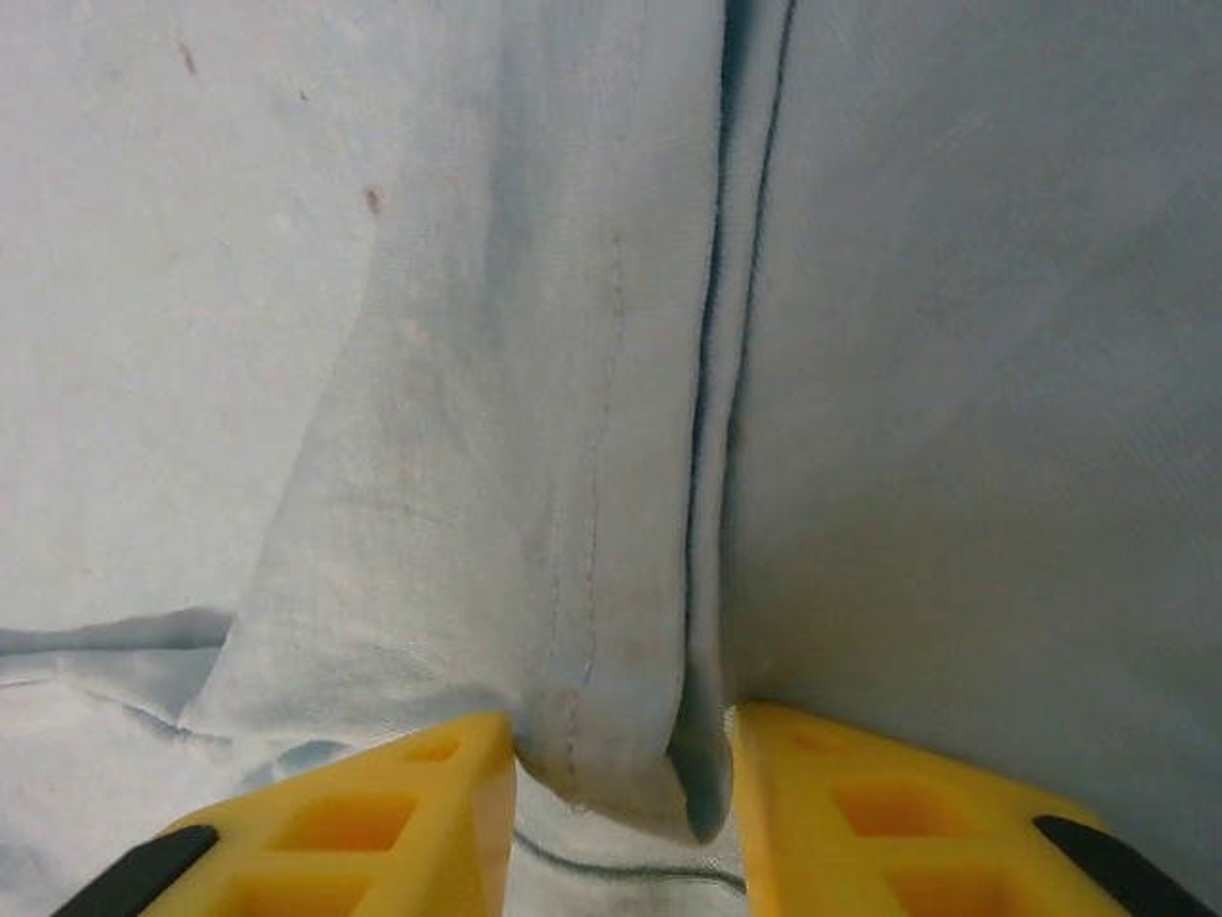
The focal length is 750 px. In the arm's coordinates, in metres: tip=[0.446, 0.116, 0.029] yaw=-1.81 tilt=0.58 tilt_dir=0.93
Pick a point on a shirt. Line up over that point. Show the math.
Shirt: at (611, 574)
Spot straight below the gripper: (622, 741)
Error right in the picture: about -0.003 m
Error up in the picture: about 0.021 m
Picture right, in the arm's axes = (cos(yaw), sin(yaw)) = (cos(-1.81), sin(-1.81)) = (-0.237, -0.972)
Picture up, in the arm's axes = (-sin(yaw), cos(yaw)) = (0.972, -0.237)
Move = error right * picture right + error up * picture up = -0.003 * (-0.237, -0.972) + 0.021 * (0.972, -0.237) = (0.021, -0.002) m
Target = tip + move = (0.446, 0.116) + (0.021, -0.002) = (0.467, 0.114) m
Distance to move = sqrt(0.021^2 + (-0.002)^2) = 0.021 m
Lined up to begin with (within 0.02 m)? 0.021 >= 0.02, so no
